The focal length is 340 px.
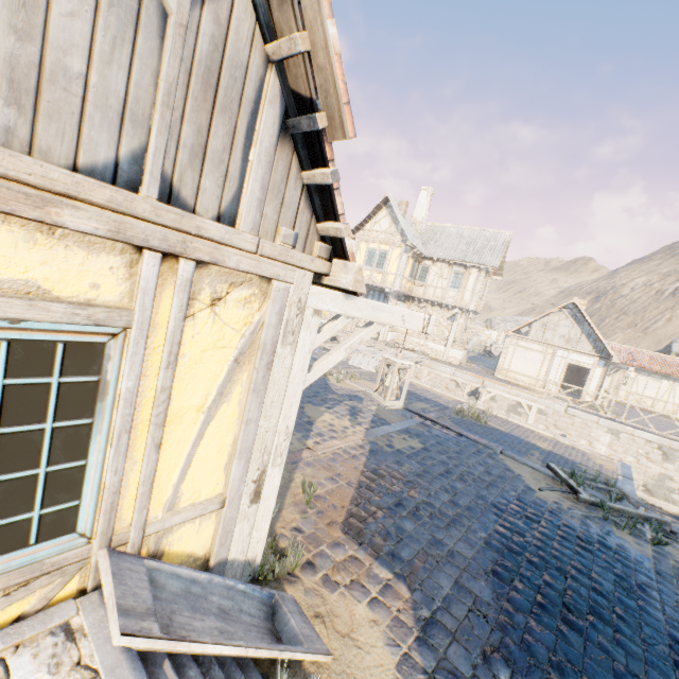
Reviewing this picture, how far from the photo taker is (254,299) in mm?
2467

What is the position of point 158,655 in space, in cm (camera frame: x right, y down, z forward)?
(-105, 183, 196)

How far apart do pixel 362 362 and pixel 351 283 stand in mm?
12525

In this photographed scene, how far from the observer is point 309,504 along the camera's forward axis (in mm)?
4520

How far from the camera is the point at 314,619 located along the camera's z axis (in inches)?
121

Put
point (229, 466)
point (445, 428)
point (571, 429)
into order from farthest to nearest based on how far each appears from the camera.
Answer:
point (571, 429)
point (445, 428)
point (229, 466)

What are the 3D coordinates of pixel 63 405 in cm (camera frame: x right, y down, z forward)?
(-144, 34, 177)

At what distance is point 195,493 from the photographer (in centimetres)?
255

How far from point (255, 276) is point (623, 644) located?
538 cm

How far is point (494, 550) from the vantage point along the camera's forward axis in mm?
4703

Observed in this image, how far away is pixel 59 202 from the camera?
150 centimetres

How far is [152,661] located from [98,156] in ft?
8.92

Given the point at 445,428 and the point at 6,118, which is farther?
the point at 445,428

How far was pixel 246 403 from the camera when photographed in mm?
2660

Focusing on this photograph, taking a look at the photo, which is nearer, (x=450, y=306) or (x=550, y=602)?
(x=550, y=602)

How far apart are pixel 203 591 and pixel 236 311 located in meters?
2.08

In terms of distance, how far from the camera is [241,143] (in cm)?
211

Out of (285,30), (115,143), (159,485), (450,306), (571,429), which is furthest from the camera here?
(450,306)

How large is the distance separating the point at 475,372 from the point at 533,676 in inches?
819

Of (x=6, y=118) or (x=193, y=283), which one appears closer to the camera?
(x=6, y=118)

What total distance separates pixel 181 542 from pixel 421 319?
9.37 ft

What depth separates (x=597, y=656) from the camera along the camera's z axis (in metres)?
3.44

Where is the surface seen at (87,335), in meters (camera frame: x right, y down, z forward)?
(-1.31, -0.02, 1.76)
